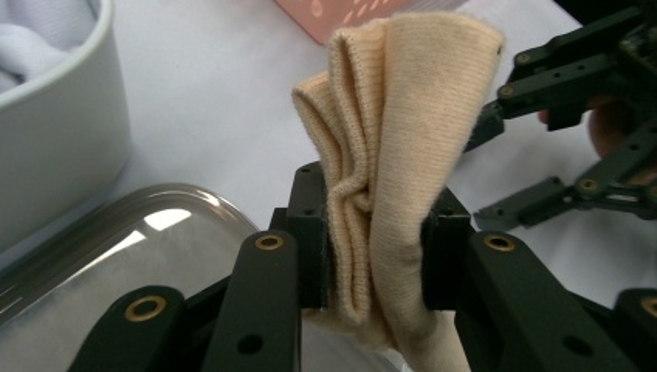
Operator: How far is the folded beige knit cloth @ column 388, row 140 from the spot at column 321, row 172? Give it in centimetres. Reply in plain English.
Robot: About 3.1cm.
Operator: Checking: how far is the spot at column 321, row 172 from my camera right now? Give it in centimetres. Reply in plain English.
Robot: Approximately 9.9cm.
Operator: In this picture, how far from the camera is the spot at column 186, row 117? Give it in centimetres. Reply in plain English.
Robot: It's 16.8cm away.
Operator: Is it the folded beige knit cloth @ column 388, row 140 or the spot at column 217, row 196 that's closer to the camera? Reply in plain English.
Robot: It's the folded beige knit cloth @ column 388, row 140.
